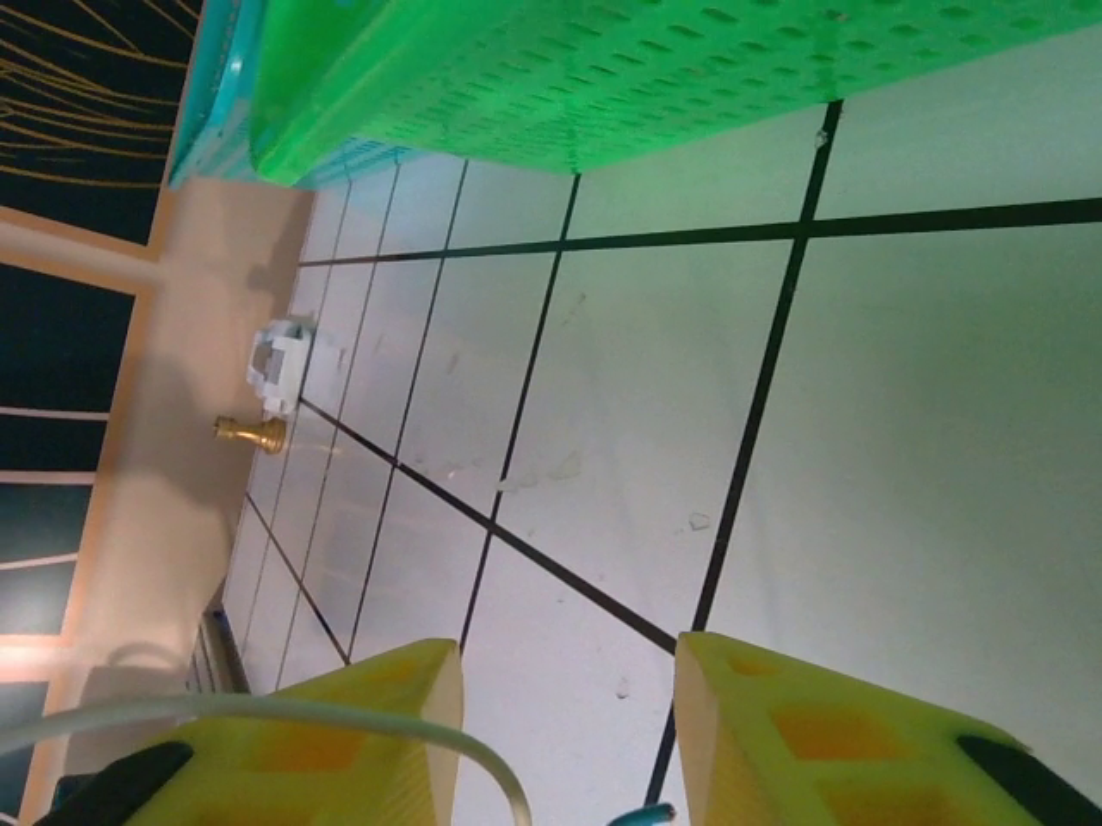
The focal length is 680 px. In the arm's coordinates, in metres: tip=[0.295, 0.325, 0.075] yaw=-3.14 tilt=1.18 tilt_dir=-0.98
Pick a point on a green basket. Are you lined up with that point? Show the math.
Green basket: at (544, 85)
Spot straight below the gripper: (835, 677)
Offset right in the picture ≈ 0.001 m
Offset up in the picture ≈ 0.110 m
Picture right, in the arm's axes = (cos(yaw), sin(yaw)) = (cos(-3.14), sin(-3.14)) = (-1.000, -0.002)
Picture up, in the arm's axes = (-sin(yaw), cos(yaw)) = (0.002, -1.000)
Move = offset right · picture right + offset up · picture up = 0.001 · (-1.000, -0.002) + 0.110 · (0.002, -1.000) = (-0.001, -0.110) m
Goal = tip + move = (0.295, 0.325) + (-0.001, -0.110) = (0.294, 0.215) m
Distance to move = √((-0.001)² + (-0.110)²) = 0.110 m
Lined up (within 0.02 m)? 0.110 ≥ 0.02, so no
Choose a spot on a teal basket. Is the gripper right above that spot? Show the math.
Teal basket: at (212, 141)
Spot straight below the gripper: (835, 677)
Offset right in the picture ≈ -0.173 m
Offset up in the picture ≈ 0.215 m
Picture right, in the arm's axes = (cos(yaw), sin(yaw)) = (cos(-3.14), sin(-3.14)) = (-1.000, -0.002)
Picture up, in the arm's axes = (-sin(yaw), cos(yaw)) = (0.002, -1.000)
Move = offset right · picture right + offset up · picture up = -0.173 · (-1.000, -0.002) + 0.215 · (0.002, -1.000) = (0.173, -0.215) m
Goal = tip + move = (0.295, 0.325) + (0.173, -0.215) = (0.468, 0.110) m
Distance to move = √(0.173² + (-0.215)²) = 0.276 m
Lined up (within 0.02 m)? 0.276 ≥ 0.02, so no
